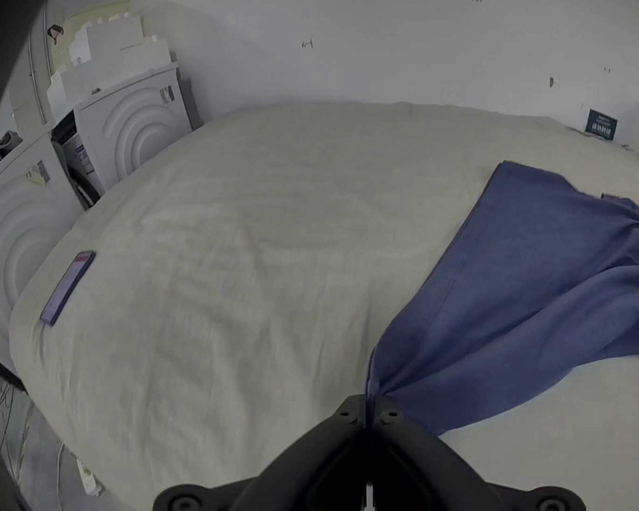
(1) The shirt at 552,281 vs pixel 236,428: is the first one nearer the camera? Answer "can't see it" if you can't see it.
Solution: no
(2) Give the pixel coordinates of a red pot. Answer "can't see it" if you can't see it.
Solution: can't see it
